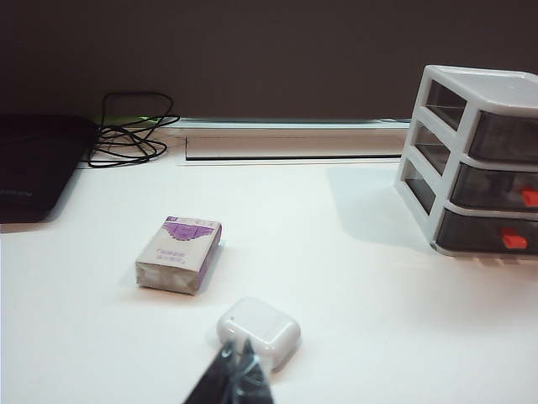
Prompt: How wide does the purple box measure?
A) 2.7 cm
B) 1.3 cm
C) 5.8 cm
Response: C

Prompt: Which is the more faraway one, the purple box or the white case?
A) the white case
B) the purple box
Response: B

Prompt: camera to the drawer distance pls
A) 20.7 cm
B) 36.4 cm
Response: B

